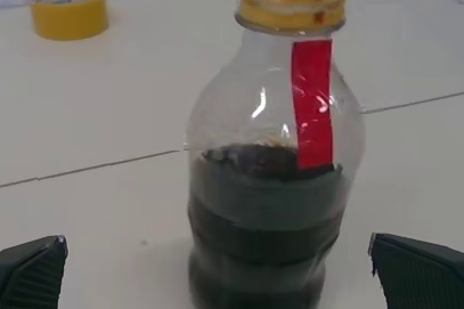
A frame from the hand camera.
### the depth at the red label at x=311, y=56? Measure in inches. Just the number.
5.1

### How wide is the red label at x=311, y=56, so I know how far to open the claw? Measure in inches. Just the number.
0.5

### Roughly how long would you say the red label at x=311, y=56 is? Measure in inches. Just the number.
1.5

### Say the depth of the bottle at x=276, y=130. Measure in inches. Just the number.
5.6

